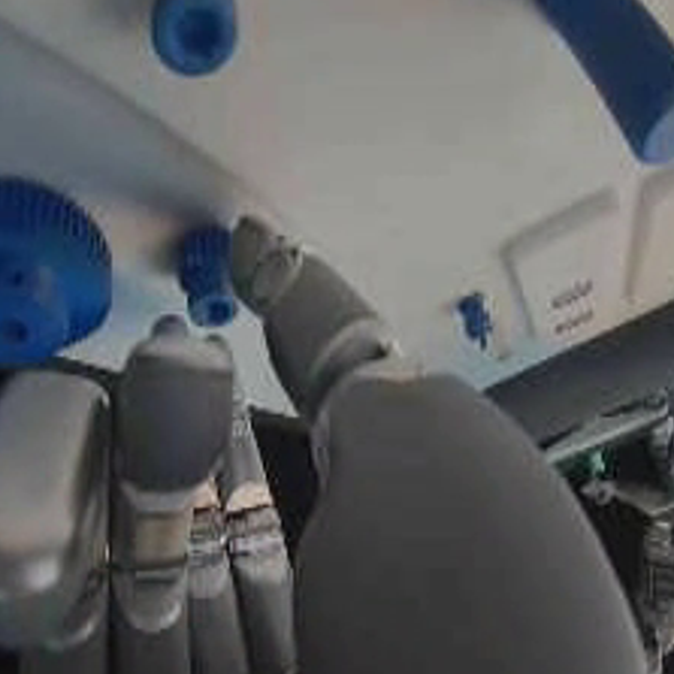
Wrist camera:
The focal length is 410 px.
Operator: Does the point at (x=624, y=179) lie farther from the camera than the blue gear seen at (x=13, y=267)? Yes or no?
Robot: yes
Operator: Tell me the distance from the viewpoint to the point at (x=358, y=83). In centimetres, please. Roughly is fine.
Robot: ~9 centimetres
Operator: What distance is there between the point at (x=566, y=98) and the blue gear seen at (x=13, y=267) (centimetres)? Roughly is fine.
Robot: ~16 centimetres
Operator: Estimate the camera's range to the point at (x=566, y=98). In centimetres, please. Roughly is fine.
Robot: ~10 centimetres
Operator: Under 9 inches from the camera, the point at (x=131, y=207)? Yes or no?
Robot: yes
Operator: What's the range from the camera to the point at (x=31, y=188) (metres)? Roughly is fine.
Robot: ~0.09 metres
